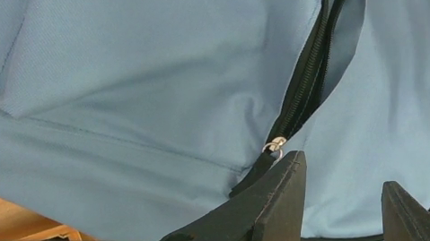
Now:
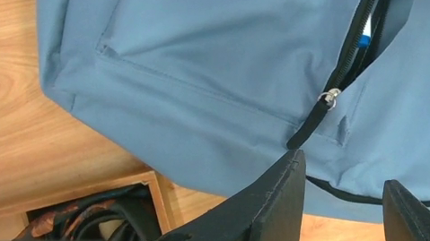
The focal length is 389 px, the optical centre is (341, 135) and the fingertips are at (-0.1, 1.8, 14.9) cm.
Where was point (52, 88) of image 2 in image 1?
out of view
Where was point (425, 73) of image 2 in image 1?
[372, 105]
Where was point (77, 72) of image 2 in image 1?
out of view
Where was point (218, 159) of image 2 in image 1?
[151, 215]
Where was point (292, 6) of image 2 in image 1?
[227, 48]
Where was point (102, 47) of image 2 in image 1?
out of view
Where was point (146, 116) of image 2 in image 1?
[60, 177]
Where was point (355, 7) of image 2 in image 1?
[299, 52]
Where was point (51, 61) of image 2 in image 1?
out of view
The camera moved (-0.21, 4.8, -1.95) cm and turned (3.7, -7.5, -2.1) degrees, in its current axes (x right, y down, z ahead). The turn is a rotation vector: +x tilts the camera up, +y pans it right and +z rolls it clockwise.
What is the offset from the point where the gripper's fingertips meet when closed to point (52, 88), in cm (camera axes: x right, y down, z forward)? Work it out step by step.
Match in image 1: out of view, so can't triangulate
Depth ≈ 25.1 cm
Right of the camera ≈ -19.0 cm
Down from the camera ≈ -3.1 cm
From the fingertips = (right, down, depth) - fingertips = (-19.0, -3.1, 25.1) - (-0.1, 1.8, 14.9) = (-18.9, -4.9, 10.2) cm
Between the fingers? no
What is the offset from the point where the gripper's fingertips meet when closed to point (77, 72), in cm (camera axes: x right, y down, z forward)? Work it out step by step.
Match in image 1: out of view, so can't triangulate
Depth ≈ 24.5 cm
Right of the camera ≈ -16.9 cm
Down from the camera ≈ -4.1 cm
From the fingertips = (right, down, depth) - fingertips = (-16.9, -4.1, 24.5) - (-0.1, 1.8, 14.9) = (-16.8, -5.9, 9.6) cm
Between the fingers? no
